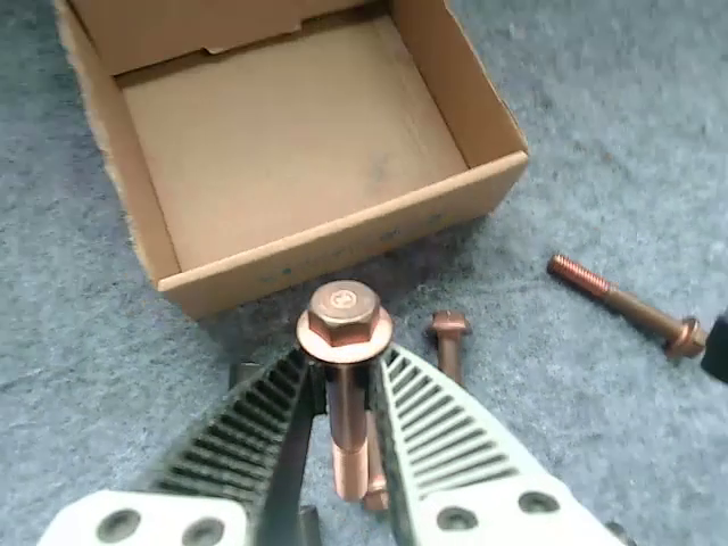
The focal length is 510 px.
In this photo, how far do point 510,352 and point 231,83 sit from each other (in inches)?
7.51

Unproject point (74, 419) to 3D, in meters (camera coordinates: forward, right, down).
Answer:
(0.216, -0.121, 0.061)

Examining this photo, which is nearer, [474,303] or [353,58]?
[474,303]

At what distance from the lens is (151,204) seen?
22.7 centimetres

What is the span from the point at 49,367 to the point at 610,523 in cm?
24.6

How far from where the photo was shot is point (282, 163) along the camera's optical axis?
25.3 cm

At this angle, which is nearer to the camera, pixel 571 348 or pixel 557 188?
pixel 571 348

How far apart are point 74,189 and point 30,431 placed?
0.363 feet

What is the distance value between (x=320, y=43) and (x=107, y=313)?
172mm

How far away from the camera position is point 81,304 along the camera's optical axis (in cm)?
23.0

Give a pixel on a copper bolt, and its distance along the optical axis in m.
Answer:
(345,394), 0.121 m

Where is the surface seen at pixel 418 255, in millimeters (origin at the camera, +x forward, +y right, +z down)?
(246, 26, -8)

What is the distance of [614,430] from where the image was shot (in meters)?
0.228

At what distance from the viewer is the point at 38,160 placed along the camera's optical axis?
24.8 centimetres

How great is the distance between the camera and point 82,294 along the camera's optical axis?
23.1 centimetres

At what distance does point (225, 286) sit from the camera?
0.653 ft

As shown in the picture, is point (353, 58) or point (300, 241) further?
point (353, 58)

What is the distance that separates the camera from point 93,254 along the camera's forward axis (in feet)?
0.778
